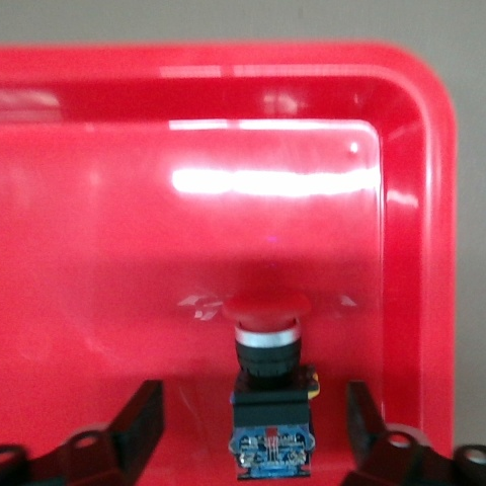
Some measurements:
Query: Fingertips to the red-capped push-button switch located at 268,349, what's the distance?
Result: I'd put it at 2.1 centimetres.
